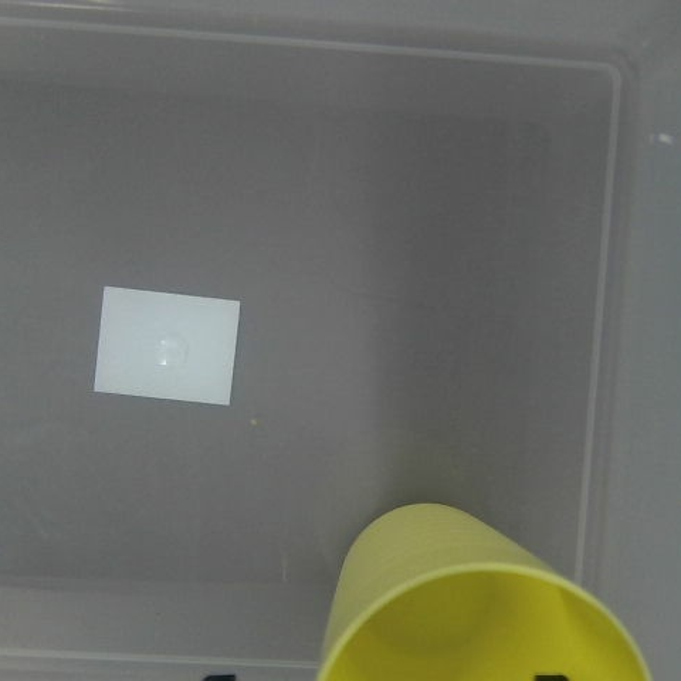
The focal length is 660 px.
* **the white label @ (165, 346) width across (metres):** 0.05
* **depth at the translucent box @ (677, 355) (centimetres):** 23
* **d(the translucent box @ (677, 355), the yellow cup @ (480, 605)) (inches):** 4
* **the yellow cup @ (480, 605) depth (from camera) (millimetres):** 219
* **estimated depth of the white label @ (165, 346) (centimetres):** 22
